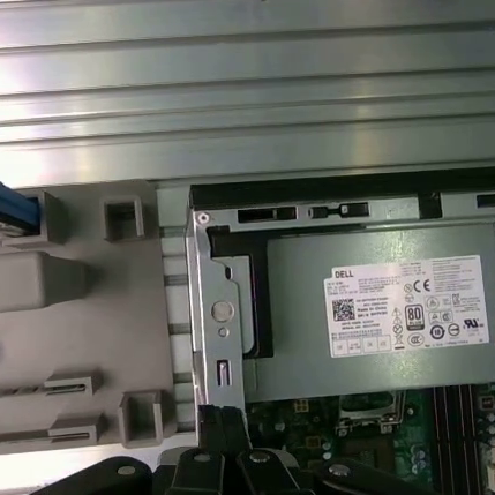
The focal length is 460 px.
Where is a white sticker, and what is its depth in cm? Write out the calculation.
Location: (395, 307)
Edges: (326, 313), (484, 299)
Size in pixels = √((484 - 326)² + (313 - 299)²) = 159 px
Actual size ≈ 7.7 cm
Depth = focal length · actual size / size in pixels = 460 · 7.7 / 159 = 22.3 cm
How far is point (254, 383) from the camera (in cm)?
21.3
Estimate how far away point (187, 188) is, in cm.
37.7
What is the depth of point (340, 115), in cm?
38.3
